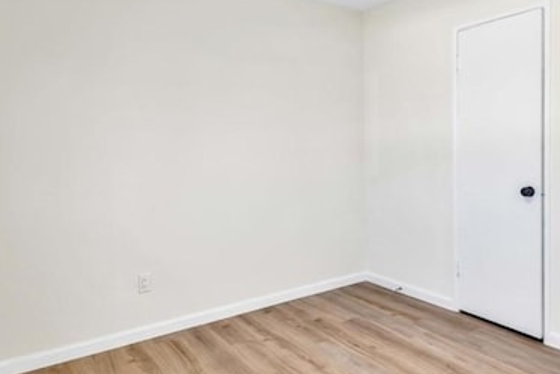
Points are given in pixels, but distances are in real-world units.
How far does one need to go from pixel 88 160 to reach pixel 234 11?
1490 mm

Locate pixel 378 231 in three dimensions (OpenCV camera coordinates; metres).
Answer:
(0.93, 0.41, 3.97)

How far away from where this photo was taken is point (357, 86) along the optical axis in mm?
3994

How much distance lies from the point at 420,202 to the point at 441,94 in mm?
899

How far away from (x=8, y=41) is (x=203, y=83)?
1.13m

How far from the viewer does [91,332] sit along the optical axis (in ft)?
9.57

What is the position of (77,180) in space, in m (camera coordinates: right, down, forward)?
(-1.20, -0.05, 2.82)

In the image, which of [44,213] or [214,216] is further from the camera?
[214,216]

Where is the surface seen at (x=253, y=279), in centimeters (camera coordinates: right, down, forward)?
(-18, 72, 351)

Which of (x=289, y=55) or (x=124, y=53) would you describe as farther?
(x=289, y=55)

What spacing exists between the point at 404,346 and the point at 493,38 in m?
2.14

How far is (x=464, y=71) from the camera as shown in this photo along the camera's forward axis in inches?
119

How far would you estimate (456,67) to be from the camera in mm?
3078

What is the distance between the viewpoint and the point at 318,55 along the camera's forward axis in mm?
3733

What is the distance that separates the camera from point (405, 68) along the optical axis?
3553mm

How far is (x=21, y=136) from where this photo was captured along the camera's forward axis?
8.76ft

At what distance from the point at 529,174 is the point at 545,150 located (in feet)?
0.63

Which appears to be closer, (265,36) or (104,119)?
(104,119)

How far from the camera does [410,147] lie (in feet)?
11.7

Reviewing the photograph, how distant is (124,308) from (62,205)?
0.77 meters

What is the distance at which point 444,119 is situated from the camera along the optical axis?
323 cm
